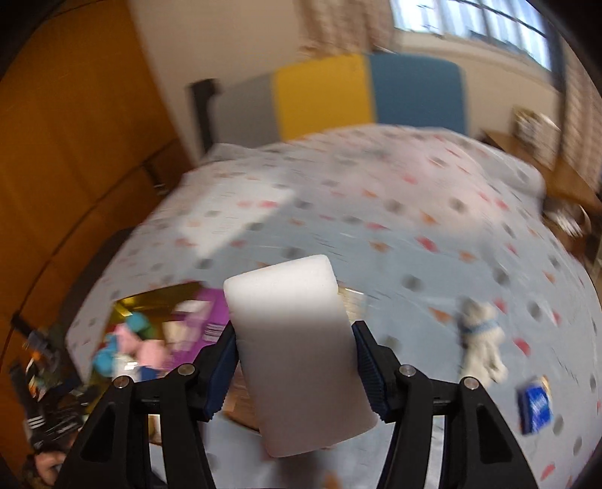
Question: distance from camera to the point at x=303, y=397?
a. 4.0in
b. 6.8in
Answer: a. 4.0in

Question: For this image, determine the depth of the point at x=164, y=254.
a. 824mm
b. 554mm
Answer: b. 554mm

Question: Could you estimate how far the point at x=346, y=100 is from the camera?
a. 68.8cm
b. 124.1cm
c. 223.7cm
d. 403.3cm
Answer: a. 68.8cm

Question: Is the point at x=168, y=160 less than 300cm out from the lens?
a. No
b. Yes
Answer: b. Yes

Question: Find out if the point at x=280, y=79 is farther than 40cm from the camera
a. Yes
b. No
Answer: a. Yes

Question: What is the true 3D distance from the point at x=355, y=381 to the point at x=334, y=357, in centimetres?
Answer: 1.7cm.

